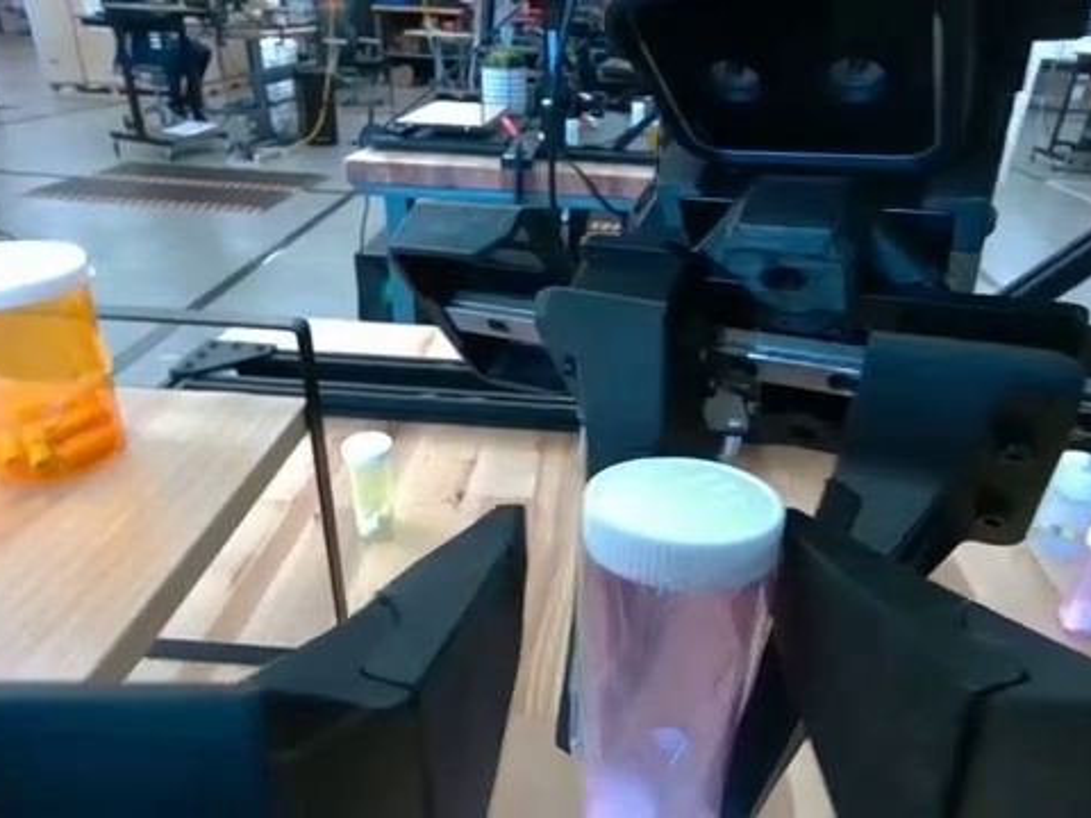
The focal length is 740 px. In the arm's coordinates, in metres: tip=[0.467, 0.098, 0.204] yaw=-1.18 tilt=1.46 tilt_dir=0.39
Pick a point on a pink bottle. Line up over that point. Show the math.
Pink bottle: at (660, 680)
Going straight down, the gripper lands at: (659, 543)
Offset right in the image: about 0.001 m
Offset up in the image: about -0.013 m
Image right, in the arm's axes = (cos(yaw), sin(yaw)) = (cos(-1.18), sin(-1.18)) = (0.381, -0.925)
Image up, in the arm's axes = (-sin(yaw), cos(yaw)) = (0.925, 0.381)
Move = offset right * image right + offset up * image up = 0.001 * (0.381, -0.925) + (-0.013) * (0.925, 0.381) = (-0.012, -0.006) m
Target = tip + move = (0.467, 0.098) + (-0.012, -0.006) = (0.455, 0.092) m
Distance to move = sqrt((-0.012)^2 + (-0.006)^2) = 0.013 m
Lined up before the move (within 0.02 m)? 0.013 < 0.02, so yes
